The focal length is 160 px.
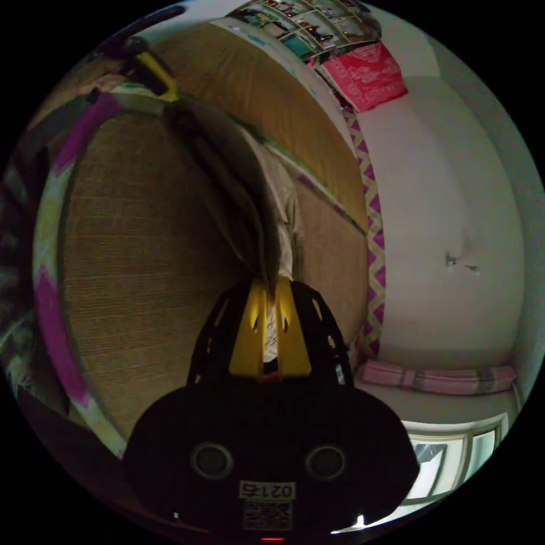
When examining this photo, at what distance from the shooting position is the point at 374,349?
1.597m

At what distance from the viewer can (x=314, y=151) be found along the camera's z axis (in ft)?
2.063

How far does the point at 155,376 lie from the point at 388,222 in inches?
82.03

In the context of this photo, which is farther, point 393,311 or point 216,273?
point 393,311

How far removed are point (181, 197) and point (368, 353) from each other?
220.2 cm

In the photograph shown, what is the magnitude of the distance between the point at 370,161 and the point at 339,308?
1.886 m

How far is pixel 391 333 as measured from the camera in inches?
58.26

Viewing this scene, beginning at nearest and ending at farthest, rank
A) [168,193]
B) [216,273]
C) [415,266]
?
[168,193] → [216,273] → [415,266]

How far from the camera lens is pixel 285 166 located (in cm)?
46.0

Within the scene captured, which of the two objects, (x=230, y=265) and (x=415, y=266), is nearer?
(x=230, y=265)

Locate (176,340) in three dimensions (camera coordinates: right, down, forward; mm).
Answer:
(-172, 110, 240)

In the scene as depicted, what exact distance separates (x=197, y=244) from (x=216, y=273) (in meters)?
0.066

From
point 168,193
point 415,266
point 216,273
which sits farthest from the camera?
point 415,266

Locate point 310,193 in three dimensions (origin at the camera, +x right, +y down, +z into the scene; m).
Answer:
(0.145, -0.335, 0.580)

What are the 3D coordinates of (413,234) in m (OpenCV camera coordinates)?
(1.475, -0.460, 1.284)

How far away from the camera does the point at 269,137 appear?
1.305 ft

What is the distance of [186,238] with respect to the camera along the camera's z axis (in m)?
0.251

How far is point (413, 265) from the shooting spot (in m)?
1.314

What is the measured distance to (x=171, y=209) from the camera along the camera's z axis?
0.224m

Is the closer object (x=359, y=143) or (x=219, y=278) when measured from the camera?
(x=219, y=278)

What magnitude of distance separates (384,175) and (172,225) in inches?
84.99

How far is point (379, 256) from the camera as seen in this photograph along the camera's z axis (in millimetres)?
1553

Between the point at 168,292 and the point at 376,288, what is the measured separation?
1.899 metres
